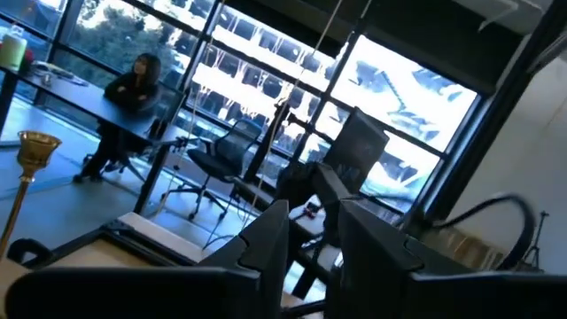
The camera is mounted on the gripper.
> Need the left-right offset of the gold candle stick holder located at (x=40, y=143) wrt the fingertips.
A. 9 inches to the right
B. 9 inches to the left
B. 9 inches to the left
> Tell me how much farther the gripper must advance to line up with the gold candle stick holder located at (x=40, y=143).
A. 6 inches
B. 11 inches
A. 6 inches
